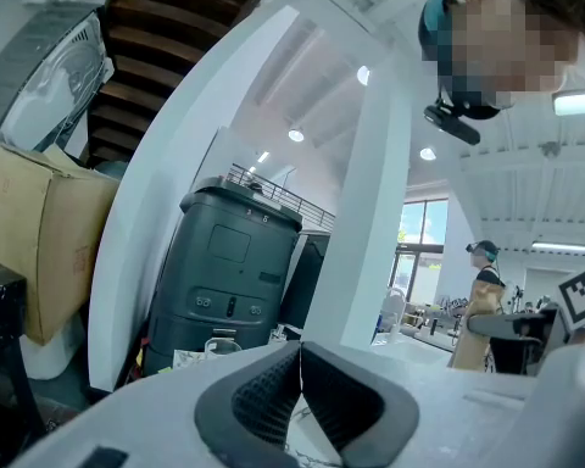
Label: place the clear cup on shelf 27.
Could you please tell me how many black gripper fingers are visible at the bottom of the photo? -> Two
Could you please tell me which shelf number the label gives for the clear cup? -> Shelf 27
Guess how far pixel (318, 265) is from the lens. Give it in centimetres. -> 108.6 centimetres
I need to know which is nearer the camera, pixel (414, 227) or the grey bin at pixel (224, 277). -> the grey bin at pixel (224, 277)
Which is closest to the camera between pixel (135, 273) and pixel (287, 335)? -> pixel (135, 273)
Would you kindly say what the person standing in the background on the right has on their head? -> A dark cap is on the person's head.
What is the distance between the camera and pixel (213, 240) (centimetres)? -> 69.8 centimetres
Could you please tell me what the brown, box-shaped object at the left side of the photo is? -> A cardboard box
